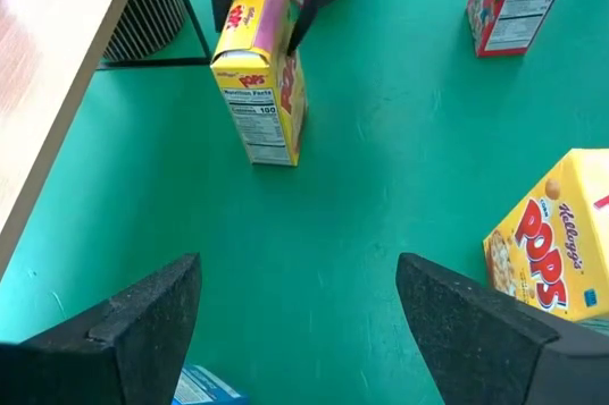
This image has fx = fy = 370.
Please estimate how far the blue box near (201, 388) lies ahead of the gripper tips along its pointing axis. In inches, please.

2.0 inches

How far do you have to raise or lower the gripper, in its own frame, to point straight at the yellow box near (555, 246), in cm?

2.6 centimetres down

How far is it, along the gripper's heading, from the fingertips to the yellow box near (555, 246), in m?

0.066 metres

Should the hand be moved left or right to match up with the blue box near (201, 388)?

left

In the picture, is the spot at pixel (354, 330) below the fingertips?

yes

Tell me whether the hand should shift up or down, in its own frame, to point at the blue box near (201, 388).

down

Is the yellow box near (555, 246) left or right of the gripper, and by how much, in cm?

13.2 centimetres to the right

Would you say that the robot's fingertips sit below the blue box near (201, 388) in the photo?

no

